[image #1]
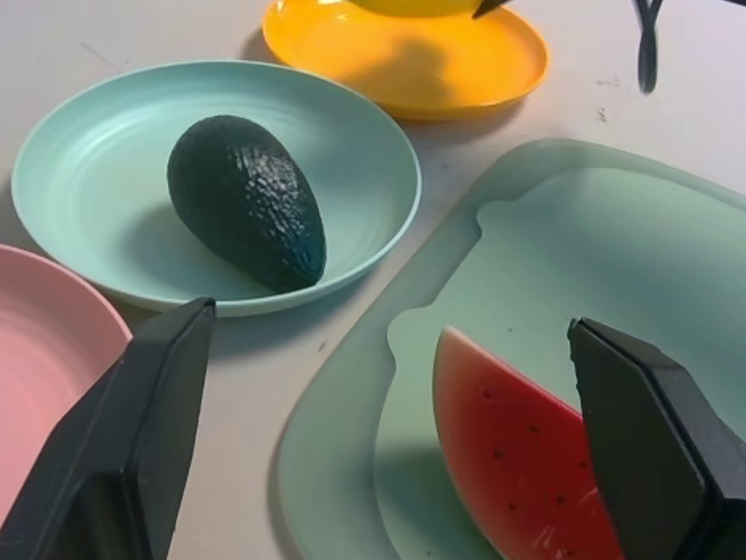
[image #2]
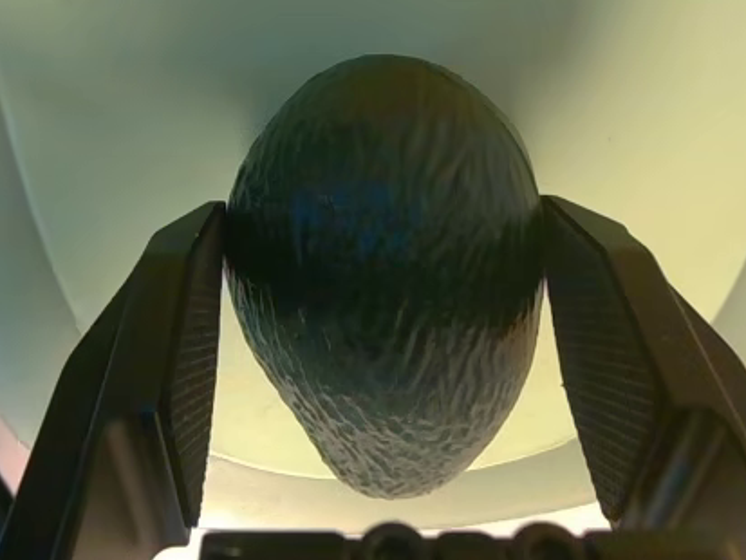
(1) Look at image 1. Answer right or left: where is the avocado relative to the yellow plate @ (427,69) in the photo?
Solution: Left.
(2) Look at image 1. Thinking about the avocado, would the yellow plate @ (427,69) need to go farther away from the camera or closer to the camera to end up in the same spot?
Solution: Closer.
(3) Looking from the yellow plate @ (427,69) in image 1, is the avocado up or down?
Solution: Down.
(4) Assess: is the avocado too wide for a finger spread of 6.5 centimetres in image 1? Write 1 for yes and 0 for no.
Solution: 0
